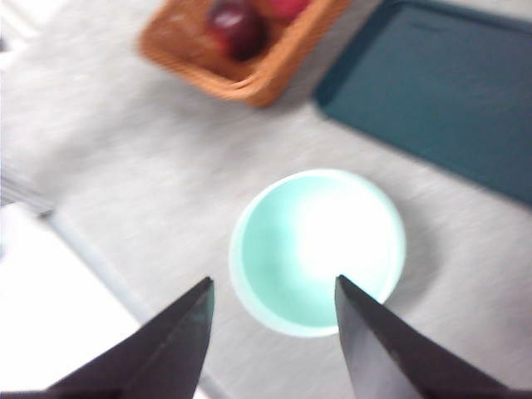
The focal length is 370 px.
lateral offset of the teal bowl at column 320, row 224 from the gripper fingers (cm)? No need to be exact. Answer in JSON. Positive means right.
=> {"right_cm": 4}
How far are the pincers' tips from the dark tray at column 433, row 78 (cm)? No need to be exact. Answer in JSON.
=> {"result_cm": 30}
The basket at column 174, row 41 relative to the end effector axis, up/down, as seen from the wrist camera (cm)? No need to be exact. Answer in JSON. Positive means down.
=> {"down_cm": -8}
